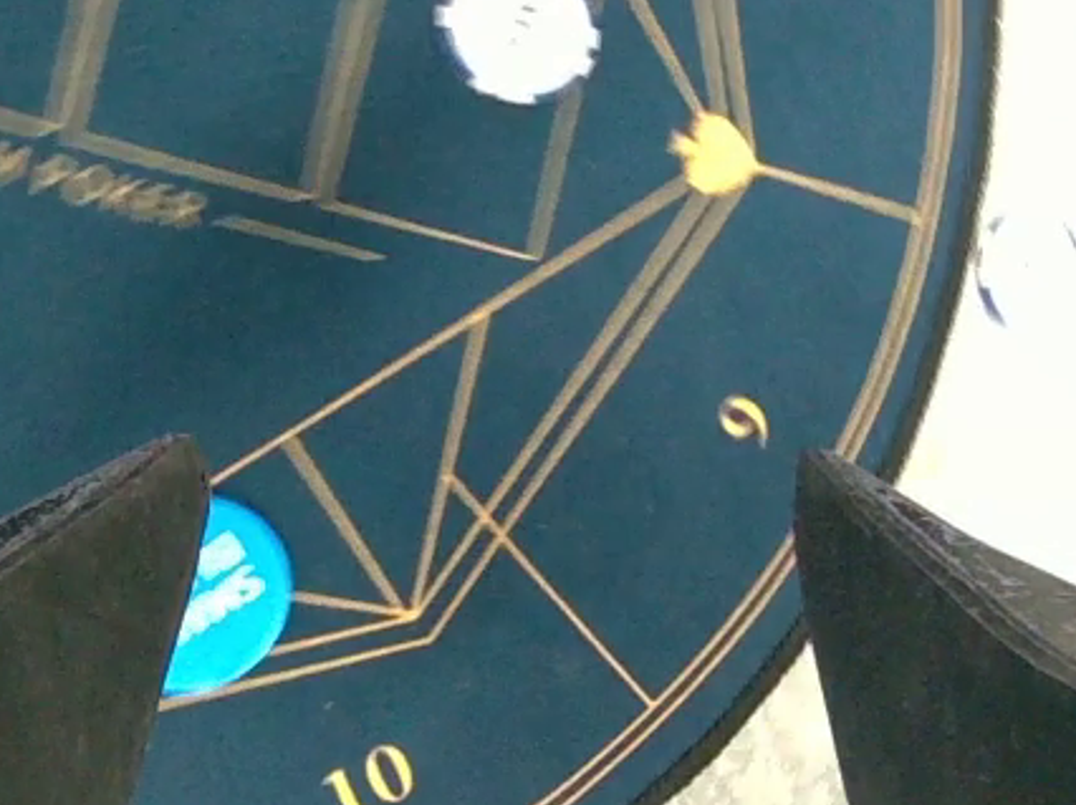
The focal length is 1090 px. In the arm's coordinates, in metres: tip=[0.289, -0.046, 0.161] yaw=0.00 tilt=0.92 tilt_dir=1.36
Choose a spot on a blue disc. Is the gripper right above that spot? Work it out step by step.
Blue disc: pixel (233, 622)
Where the gripper would land: (368, 410)
Gap right in the image ≈ -0.034 m
Gap up in the image ≈ -0.054 m
Image right, in the arm's axes = (cos(yaw), sin(yaw)) = (cos(0.00), sin(0.00)) = (1.000, 0.000)
Image up, in the arm's axes = (-sin(yaw), cos(yaw)) = (0.000, 1.000)
Move = gap right · image right + gap up · image up = -0.034 · (1.000, 0.000) + (-0.054) · (0.000, 1.000) = (-0.034, -0.054) m
Target = tip + move = (0.289, -0.046) + (-0.034, -0.054) = (0.255, -0.100) m
Distance to move = √((-0.034)² + (-0.054)²) = 0.064 m
Lined up (within 0.02 m)? 0.064 ≥ 0.02, so no
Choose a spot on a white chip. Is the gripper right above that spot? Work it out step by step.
White chip: pixel (516, 21)
Where the gripper would land: (368, 410)
Gap right in the image ≈ 0.037 m
Gap up in the image ≈ 0.107 m
Image right, in the arm's axes = (cos(yaw), sin(yaw)) = (cos(0.00), sin(0.00)) = (1.000, 0.000)
Image up, in the arm's axes = (-sin(yaw), cos(yaw)) = (0.000, 1.000)
Move = gap right · image right + gap up · image up = 0.037 · (1.000, 0.000) + 0.107 · (0.000, 1.000) = (0.037, 0.107) m
Target = tip + move = (0.289, -0.046) + (0.037, 0.107) = (0.326, 0.061) m
Distance to move = √(0.037² + 0.107²) = 0.113 m
Lined up (within 0.02 m)? 0.113 ≥ 0.02, so no
